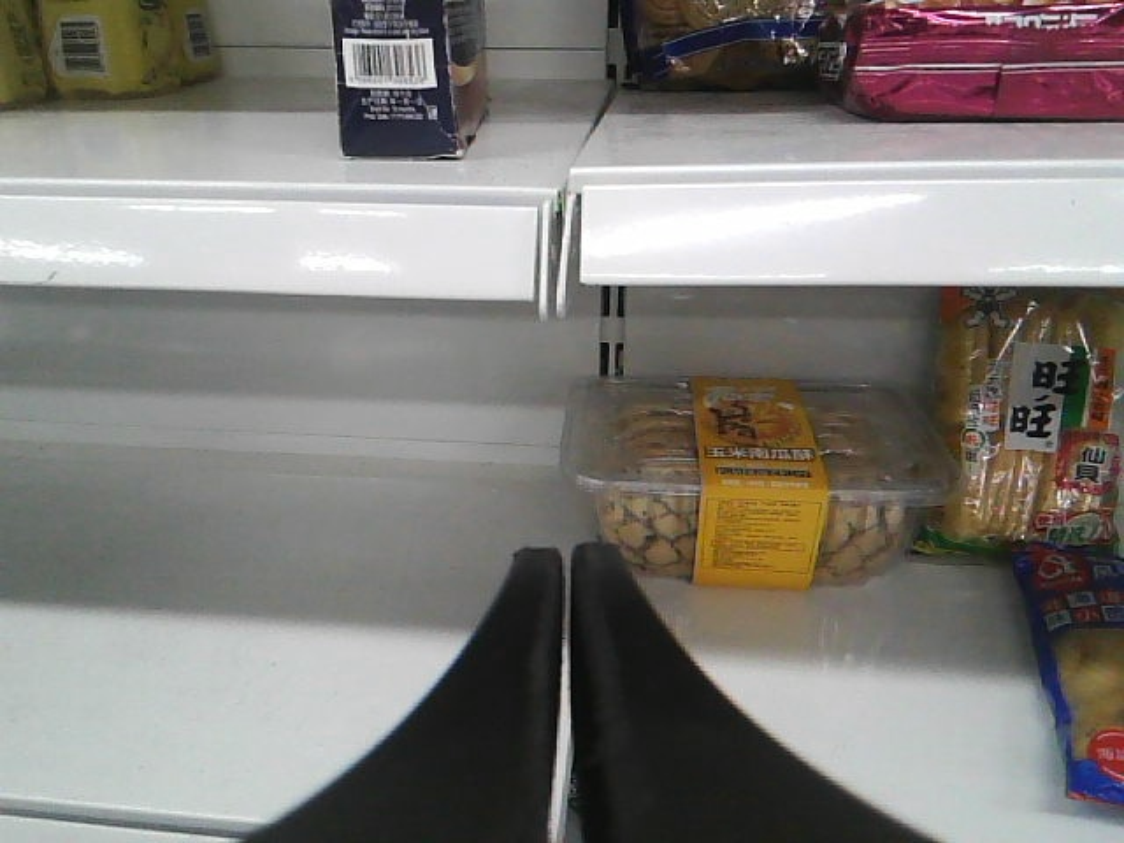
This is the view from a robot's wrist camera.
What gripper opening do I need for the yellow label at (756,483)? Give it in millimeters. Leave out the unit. 74
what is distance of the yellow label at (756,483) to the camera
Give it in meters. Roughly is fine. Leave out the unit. 0.52
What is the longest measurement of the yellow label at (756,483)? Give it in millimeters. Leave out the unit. 150
